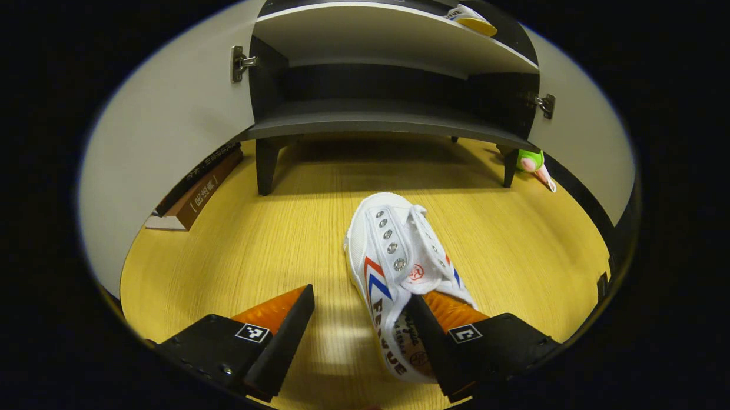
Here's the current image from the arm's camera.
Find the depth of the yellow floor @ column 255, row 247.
Approx. 20.0 centimeters.
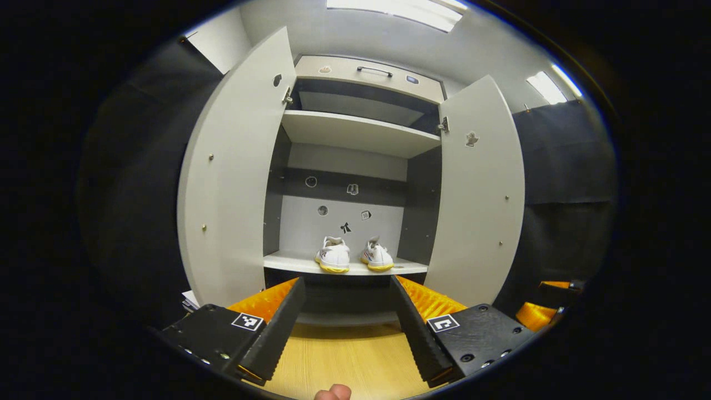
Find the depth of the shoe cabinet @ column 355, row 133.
Approx. 50.6 centimeters.
